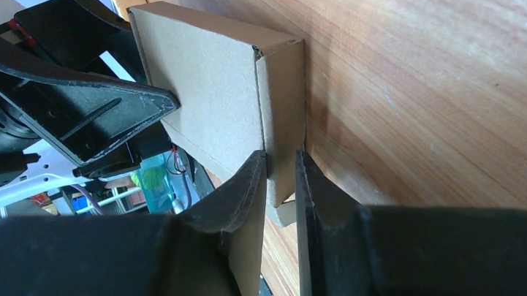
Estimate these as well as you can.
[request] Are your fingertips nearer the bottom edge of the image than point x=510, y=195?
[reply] no
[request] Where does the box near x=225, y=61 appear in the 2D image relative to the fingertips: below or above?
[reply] above
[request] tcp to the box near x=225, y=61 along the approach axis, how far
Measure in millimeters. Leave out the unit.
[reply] 28
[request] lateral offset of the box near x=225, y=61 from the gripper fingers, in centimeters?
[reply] left by 1.9
